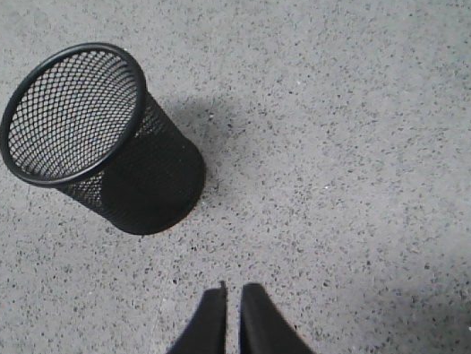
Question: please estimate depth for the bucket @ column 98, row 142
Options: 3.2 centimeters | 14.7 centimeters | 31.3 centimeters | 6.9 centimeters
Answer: 31.3 centimeters

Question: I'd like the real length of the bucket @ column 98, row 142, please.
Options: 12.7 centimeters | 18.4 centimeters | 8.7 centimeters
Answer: 12.7 centimeters

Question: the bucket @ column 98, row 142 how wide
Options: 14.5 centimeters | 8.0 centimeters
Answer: 8.0 centimeters

